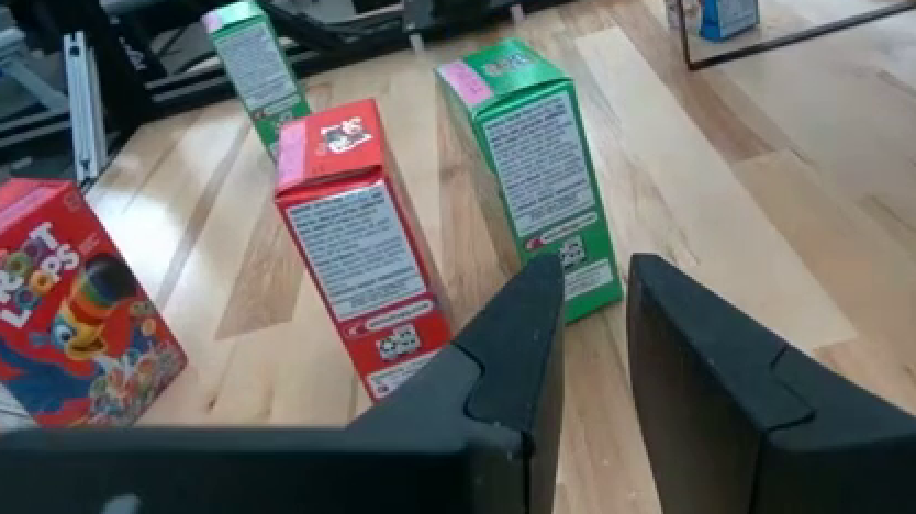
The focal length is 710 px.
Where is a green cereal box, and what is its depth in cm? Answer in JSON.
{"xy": [508, 93], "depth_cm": 28.7}
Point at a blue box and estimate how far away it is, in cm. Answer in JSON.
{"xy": [719, 3], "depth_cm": 56.4}
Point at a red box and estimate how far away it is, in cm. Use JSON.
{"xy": [9, 291], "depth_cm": 30.1}
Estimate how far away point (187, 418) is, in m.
0.36
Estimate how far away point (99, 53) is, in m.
0.73
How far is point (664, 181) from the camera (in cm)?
41.8
